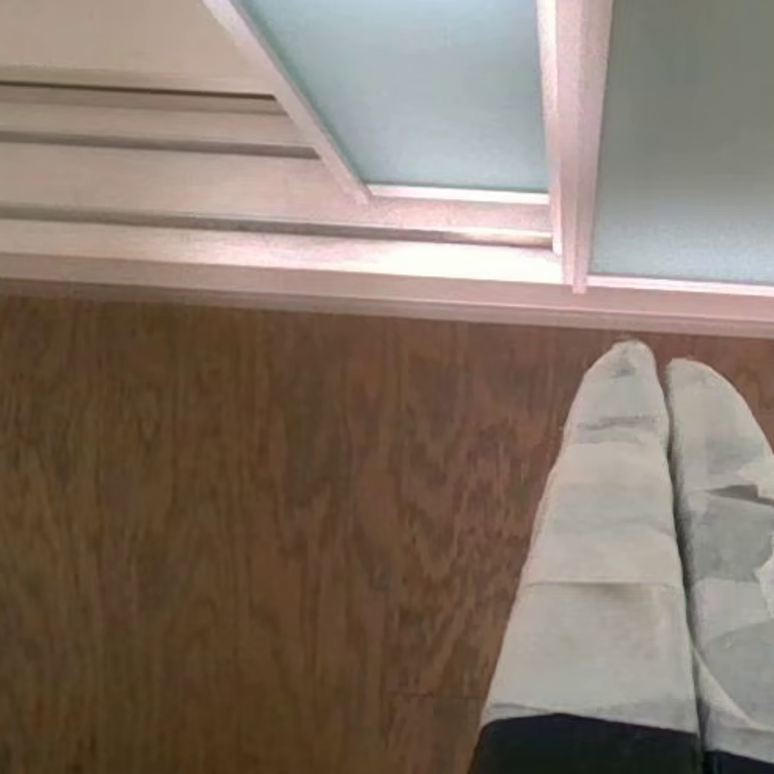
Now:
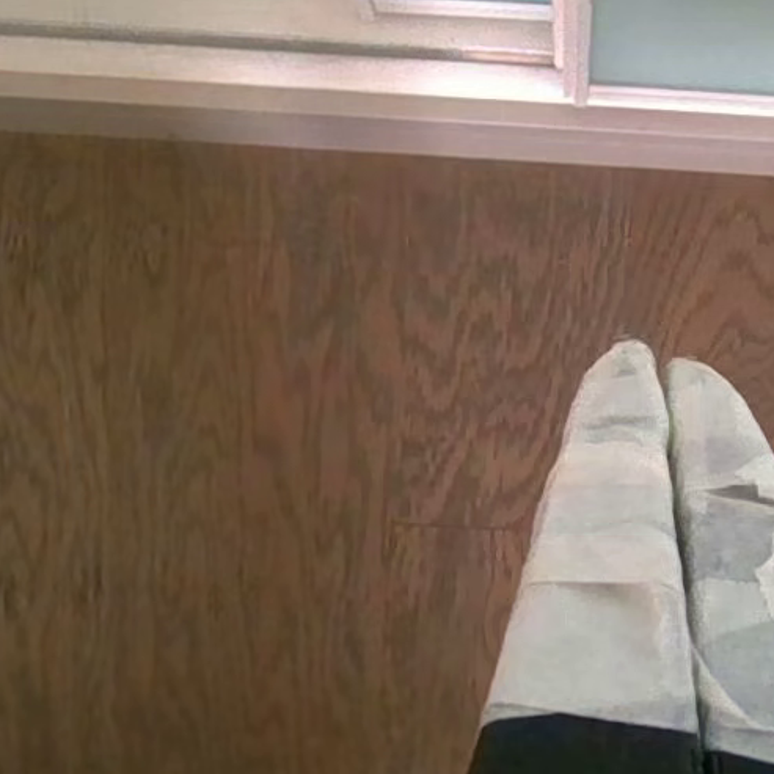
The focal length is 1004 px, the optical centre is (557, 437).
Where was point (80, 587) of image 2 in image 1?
[76, 759]
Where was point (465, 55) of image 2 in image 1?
[463, 238]
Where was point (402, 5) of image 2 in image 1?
[398, 191]
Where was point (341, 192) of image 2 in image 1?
[338, 358]
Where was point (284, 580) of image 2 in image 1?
[282, 752]
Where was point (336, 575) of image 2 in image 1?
[334, 747]
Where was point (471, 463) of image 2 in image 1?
[470, 634]
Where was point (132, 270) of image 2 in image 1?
[127, 437]
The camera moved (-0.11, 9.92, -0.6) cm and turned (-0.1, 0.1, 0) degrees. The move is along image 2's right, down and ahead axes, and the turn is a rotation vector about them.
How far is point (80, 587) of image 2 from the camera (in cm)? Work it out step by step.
Match in image 1: (76, 759)
Lens distortion: small
Without the rotation = (76, 759) rotated by (0.1, -0.1, 0) degrees = (74, 757)
Disparity in y = 757 - 587 = 170 px
Pixels from centre = 757 - 437 = 320 px
Depth = (focal length * move down - pixels from centre * move ahead) / disparity = (1004 * 9.92 - 320 * (-0.6)) / 170 = (9959.68 - (-192)) / 170 = 10151.68 / 170 = 59.7 cm
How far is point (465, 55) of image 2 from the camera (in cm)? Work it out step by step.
Match in image 1: (463, 238)
Lens distortion: small
Without the rotation = (463, 238) rotated by (0.1, -0.1, 0) degrees = (461, 236)
Disparity in y = 236 - 55 = 181 px
Pixels from centre = 236 - 437 = -201 px
Depth = (focal length * move down - pixels from centre * move ahead) / disparity = (1004 * 9.92 - (-201) * (-0.6)) / 181 = (9959.68 - 120.6) / 181 = 9839.08 / 181 = 54.4 cm
